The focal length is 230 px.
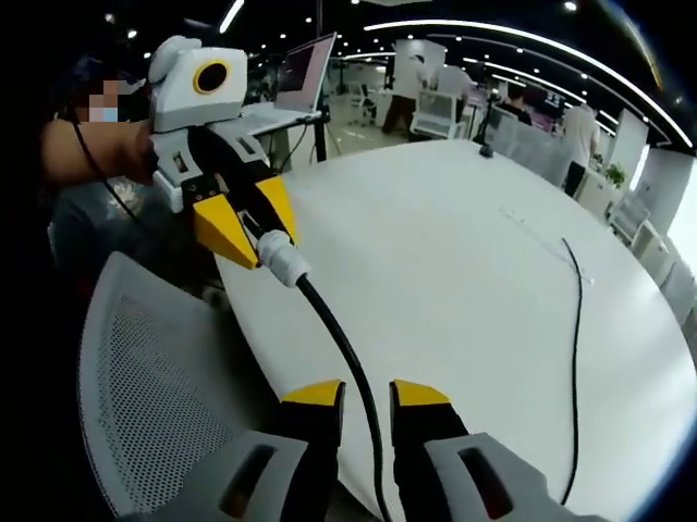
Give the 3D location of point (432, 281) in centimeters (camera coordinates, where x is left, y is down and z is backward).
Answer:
(-10.9, 1.7, -32.4)

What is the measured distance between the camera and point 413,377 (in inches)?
8.97

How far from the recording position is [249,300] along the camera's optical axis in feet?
0.95

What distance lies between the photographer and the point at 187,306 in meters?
0.24

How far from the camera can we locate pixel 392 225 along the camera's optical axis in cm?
41.1

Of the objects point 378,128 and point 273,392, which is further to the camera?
point 378,128

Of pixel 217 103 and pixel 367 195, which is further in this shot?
pixel 367 195

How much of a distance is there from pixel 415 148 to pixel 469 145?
0.40m

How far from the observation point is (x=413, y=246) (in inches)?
14.76

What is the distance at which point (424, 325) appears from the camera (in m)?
0.27

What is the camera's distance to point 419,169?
1.998ft

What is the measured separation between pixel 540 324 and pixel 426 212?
307 mm

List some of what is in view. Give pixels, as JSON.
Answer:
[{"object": "grey mesh chair", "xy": [143, 381]}, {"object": "small white-grey cable gland", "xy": [278, 253]}, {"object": "black cable", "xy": [339, 338]}]

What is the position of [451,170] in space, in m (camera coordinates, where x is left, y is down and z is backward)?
(-0.290, -0.310, -0.629)

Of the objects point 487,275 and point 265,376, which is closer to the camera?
point 265,376

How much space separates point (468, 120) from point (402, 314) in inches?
152.08

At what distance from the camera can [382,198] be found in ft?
1.57

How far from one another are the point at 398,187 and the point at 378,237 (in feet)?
0.66
